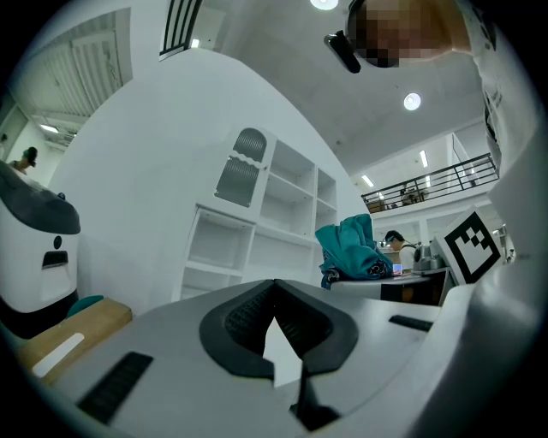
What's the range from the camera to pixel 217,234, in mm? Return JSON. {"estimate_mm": 789}
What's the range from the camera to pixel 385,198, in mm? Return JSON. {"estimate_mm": 3993}
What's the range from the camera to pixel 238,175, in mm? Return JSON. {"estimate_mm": 660}
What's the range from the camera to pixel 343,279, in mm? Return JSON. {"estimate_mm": 129}
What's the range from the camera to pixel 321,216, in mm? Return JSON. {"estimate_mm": 1194}
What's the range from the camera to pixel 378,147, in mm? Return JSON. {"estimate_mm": 4017}
